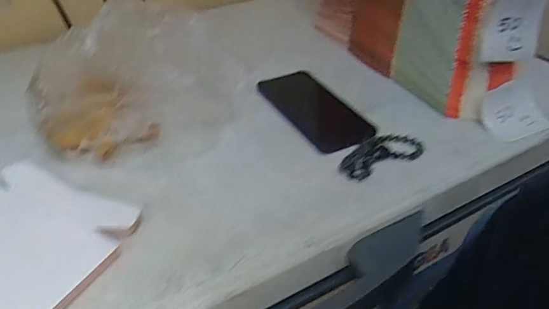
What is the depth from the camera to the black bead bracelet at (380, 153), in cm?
49.4
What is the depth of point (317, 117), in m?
0.565
